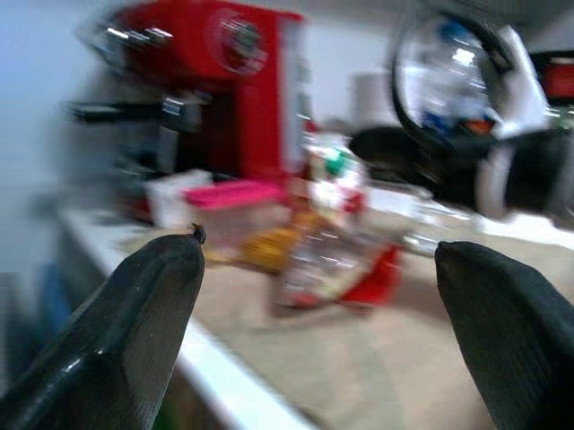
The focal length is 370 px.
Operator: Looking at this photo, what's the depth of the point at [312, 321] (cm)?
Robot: 24.7 centimetres
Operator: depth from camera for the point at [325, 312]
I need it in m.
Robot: 0.257 metres
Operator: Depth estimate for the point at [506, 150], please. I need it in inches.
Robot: 8.2 inches
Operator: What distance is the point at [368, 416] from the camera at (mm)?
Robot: 172 millimetres
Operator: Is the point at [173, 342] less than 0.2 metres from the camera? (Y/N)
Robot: Y
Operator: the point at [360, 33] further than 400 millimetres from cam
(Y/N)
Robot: Y
